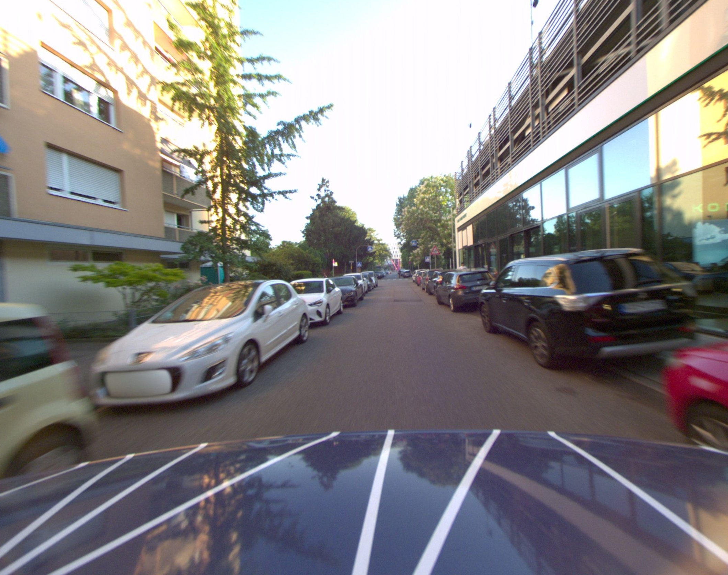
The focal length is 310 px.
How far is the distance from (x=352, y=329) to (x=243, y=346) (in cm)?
500

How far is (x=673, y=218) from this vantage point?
84.5ft

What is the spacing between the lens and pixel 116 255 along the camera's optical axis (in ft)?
38.1

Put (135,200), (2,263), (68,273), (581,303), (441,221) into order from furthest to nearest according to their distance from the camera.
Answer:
(441,221) → (135,200) → (68,273) → (2,263) → (581,303)

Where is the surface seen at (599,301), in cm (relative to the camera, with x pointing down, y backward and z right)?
(18, -358, 291)

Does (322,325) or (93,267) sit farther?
(93,267)

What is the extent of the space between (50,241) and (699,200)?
129ft

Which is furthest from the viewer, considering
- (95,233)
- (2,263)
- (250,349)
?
(95,233)

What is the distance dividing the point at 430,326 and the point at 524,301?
14.0ft

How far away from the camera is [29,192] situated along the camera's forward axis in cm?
886

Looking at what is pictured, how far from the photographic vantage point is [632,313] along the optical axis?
3463mm

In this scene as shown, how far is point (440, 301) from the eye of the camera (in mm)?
13352

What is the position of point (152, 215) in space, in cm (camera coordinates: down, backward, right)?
(-283, -1294, -815)

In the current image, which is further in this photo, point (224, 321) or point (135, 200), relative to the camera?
point (135, 200)

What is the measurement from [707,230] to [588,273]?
30.4 metres

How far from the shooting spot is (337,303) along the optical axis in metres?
11.4

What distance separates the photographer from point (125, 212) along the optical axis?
11730 mm

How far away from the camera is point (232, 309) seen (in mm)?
5279

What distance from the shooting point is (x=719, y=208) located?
68.7 ft

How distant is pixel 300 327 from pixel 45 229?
7040 millimetres

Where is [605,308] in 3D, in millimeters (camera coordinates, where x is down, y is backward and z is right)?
(255, -3472, 2896)

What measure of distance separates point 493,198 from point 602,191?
348 inches

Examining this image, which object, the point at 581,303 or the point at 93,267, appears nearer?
the point at 581,303
